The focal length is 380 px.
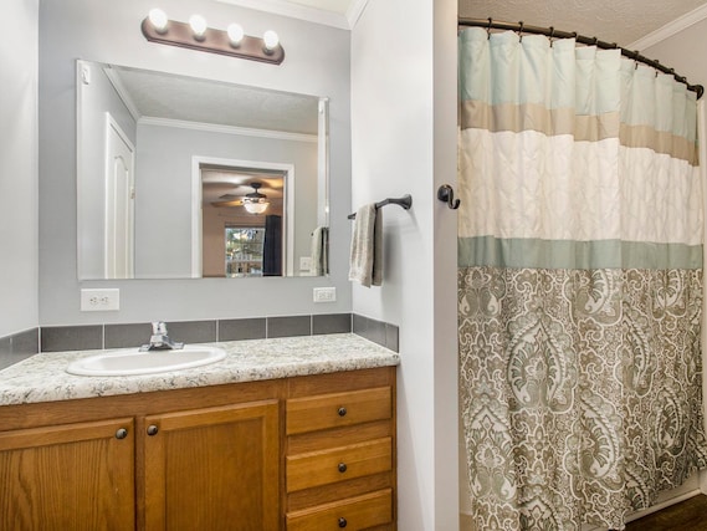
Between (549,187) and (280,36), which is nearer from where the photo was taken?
(549,187)

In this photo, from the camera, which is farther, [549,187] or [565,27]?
[565,27]

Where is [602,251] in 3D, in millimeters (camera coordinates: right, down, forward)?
(1136, -62, 1695)

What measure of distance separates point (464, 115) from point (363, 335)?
1149 mm

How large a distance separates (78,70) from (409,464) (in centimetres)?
223

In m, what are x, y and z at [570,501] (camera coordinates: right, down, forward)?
(0.91, 0.99, 1.56)

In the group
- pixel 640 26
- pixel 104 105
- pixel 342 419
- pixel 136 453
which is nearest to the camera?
pixel 136 453

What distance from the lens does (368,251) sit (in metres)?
1.65

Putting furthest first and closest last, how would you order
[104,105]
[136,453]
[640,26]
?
[640,26] > [104,105] > [136,453]

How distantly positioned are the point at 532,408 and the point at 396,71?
151 cm

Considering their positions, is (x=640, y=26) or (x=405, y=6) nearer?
(x=405, y=6)

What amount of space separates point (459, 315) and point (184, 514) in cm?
123

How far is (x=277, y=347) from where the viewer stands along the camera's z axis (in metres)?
1.80

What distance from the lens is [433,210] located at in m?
1.36

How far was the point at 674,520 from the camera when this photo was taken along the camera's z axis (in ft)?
6.27

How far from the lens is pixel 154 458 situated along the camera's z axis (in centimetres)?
131

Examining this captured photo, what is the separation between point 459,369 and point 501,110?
1.08 meters

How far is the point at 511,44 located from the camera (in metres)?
1.56

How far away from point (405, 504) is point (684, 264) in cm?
192

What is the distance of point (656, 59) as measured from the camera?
233cm

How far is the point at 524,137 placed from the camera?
5.13 ft

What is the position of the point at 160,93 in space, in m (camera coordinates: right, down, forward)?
(-0.93, -0.83, 1.88)

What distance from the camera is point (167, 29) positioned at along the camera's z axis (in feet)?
6.07
